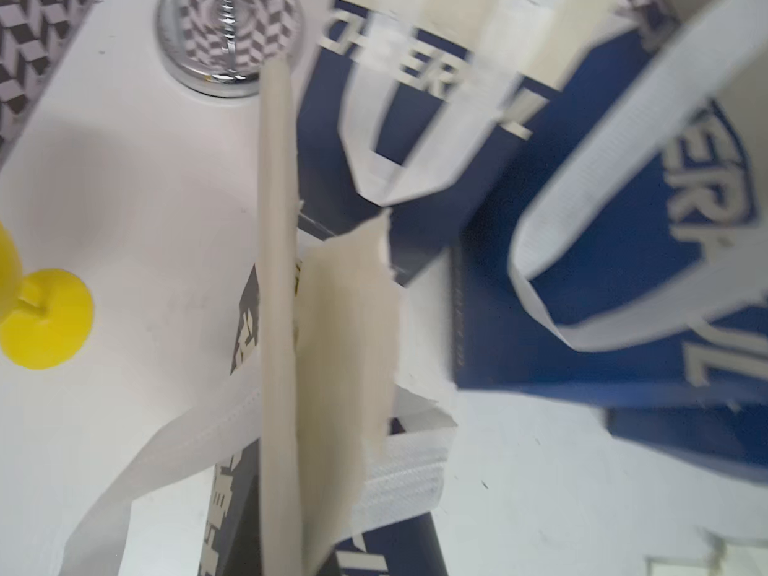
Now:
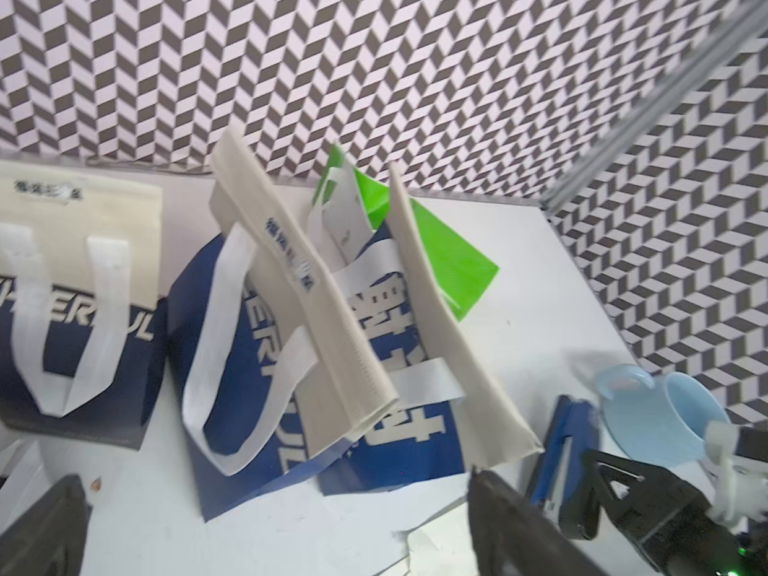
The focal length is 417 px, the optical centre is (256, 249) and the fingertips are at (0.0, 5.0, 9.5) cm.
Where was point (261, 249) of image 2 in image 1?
out of view
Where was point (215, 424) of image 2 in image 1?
[547, 283]
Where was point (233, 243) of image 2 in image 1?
[741, 0]
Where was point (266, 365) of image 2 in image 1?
[692, 226]
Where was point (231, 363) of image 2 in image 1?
[608, 210]
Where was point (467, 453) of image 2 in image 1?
out of view
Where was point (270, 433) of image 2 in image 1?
[678, 321]
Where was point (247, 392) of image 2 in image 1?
[623, 257]
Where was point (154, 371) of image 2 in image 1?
[490, 189]
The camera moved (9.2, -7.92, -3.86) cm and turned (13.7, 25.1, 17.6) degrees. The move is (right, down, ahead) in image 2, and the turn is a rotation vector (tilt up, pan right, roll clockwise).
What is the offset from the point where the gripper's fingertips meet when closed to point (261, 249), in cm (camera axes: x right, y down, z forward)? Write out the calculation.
Same point in image 1: out of view, so can't triangulate
Estimated depth ≈ 27.2 cm
Right of the camera = (x − centre x) × depth ÷ focal length = (261 − 256) × 27.2 ÷ 417 = 0.3 cm
Down from the camera = (y − centre y) × depth ÷ focal length = (249 − 249) × 27.2 ÷ 417 = 0.0 cm
Offset = (right, down, depth) − fingertips = (0.3, 0.0, 27.2) − (0.0, 5.0, 9.5) = (0.3, -5.0, 17.7) cm
Between the fingers? no
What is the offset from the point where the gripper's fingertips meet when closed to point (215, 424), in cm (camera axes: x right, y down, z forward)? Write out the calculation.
Same point in image 1: (547, 283)
Lens distortion: small
With the camera's turn undone = (547, 283) rotated by (-13.7, -25.1, -17.6) degrees = (345, 320)
Parallax in x = 345 − 215 = 130 px
Pixels from centre = 345 − 256 = 89 px
Depth = (focal length × move right − pixels from centre × move ahead) ÷ parallax = (417 × 9.2 − 89 × (-3.86)) ÷ 130 = (3836.4 − (-343.54)) ÷ 130 = 4179.94 ÷ 130 = 32.2 cm
Right of the camera ≈ -3.3 cm
Down from the camera ≈ 12.7 cm
Offset = (right, down, depth) − fingertips = (-3.3, 12.7, 32.2) − (0.0, 5.0, 9.5) = (-3.3, 7.7, 22.7) cm
Between the fingers? no
